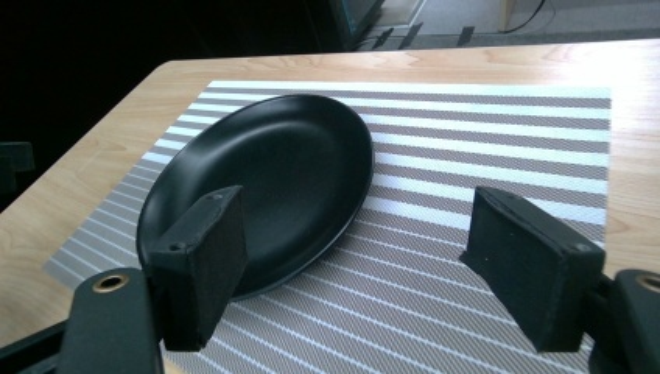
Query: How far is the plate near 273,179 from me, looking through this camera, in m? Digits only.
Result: 0.300
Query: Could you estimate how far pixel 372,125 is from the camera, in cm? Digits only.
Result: 31.3
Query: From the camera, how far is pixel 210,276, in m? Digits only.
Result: 0.074
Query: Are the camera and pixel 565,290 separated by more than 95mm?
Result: no
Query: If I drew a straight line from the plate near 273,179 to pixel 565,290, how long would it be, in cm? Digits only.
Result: 25.5
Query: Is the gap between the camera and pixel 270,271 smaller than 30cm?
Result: yes
